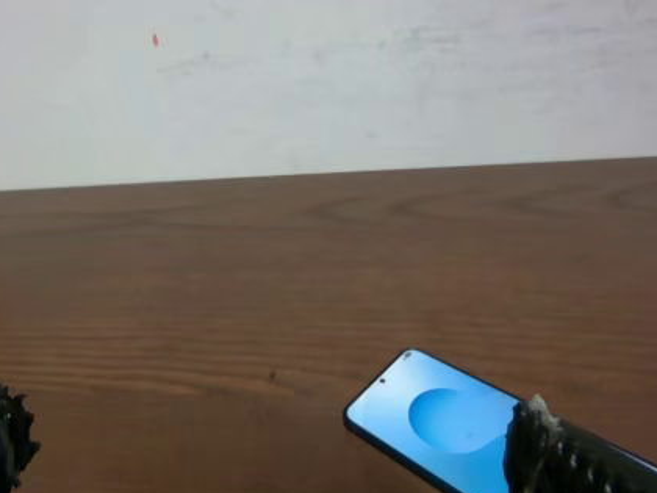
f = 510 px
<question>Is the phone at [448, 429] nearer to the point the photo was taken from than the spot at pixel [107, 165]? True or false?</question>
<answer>true</answer>
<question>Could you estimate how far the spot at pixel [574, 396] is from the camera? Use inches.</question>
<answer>12.3 in</answer>
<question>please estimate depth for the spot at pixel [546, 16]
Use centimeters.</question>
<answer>53.6 cm</answer>
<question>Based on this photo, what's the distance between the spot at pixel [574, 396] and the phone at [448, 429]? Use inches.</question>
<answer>3.3 in</answer>
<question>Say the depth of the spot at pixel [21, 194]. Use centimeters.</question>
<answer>61.5 cm</answer>
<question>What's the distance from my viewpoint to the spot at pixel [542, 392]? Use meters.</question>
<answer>0.315 m</answer>
